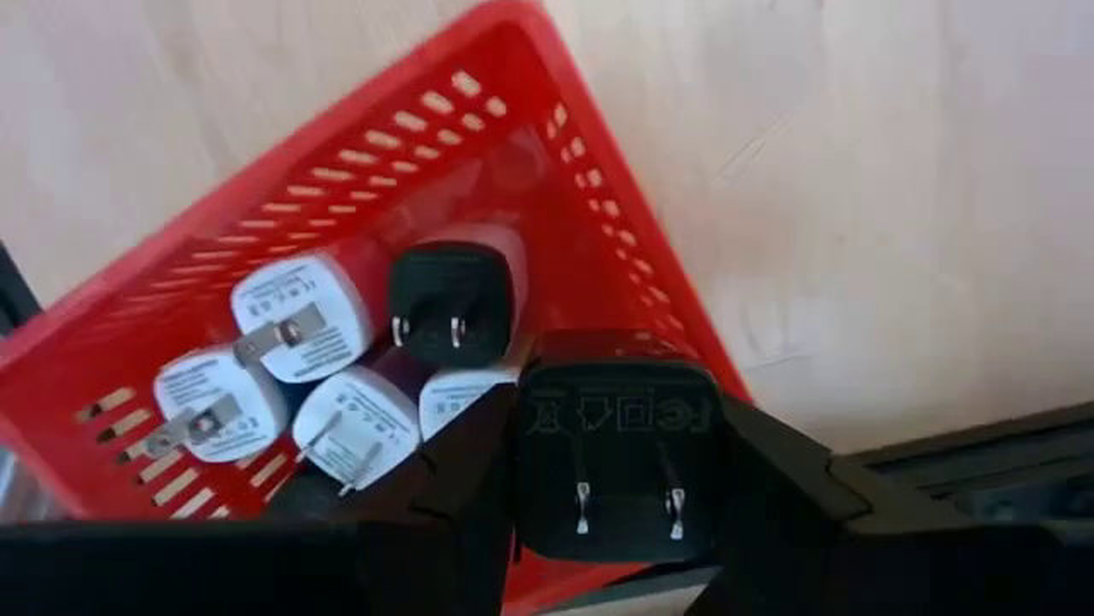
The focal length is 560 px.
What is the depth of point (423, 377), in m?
0.14
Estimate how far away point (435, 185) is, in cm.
15.6
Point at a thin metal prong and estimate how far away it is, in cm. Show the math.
Location: (286, 332)
Edge pixels: (236, 353), (321, 316)
Size in the image = √((321 - 236)² + (353 - 316)²) = 93 px
Actual size ≈ 2.2 cm
Depth = focal length · actual size / size in the image = 560 · 2.2 / 93 = 13.2 cm
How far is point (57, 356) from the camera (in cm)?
12.9
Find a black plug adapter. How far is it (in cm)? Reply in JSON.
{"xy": [621, 437], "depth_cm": 8.3}
